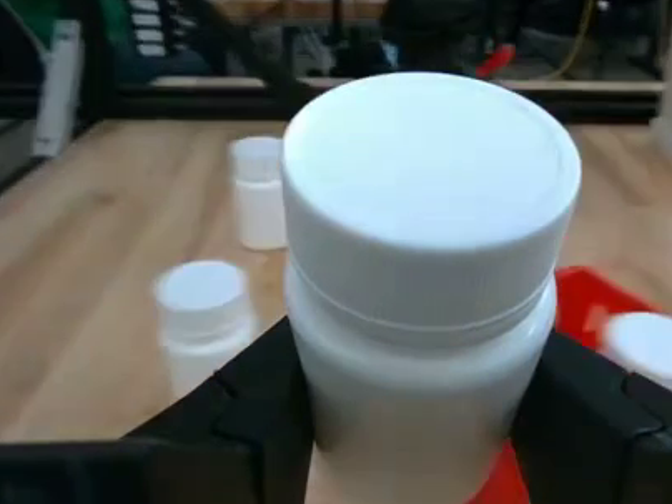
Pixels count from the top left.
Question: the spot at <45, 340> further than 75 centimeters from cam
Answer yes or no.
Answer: no

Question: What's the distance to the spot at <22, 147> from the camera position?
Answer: Around 55 centimeters.

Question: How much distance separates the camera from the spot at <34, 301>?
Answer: Approximately 33 centimeters.

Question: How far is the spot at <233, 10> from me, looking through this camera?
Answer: 153 centimeters from the camera.

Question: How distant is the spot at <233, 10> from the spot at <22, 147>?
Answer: My estimate is 114 centimeters.

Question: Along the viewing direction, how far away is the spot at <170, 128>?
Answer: It's 60 centimeters away.

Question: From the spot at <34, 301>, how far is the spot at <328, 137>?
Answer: Roughly 33 centimeters.

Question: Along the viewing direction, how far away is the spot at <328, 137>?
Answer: Looks like 6 centimeters.

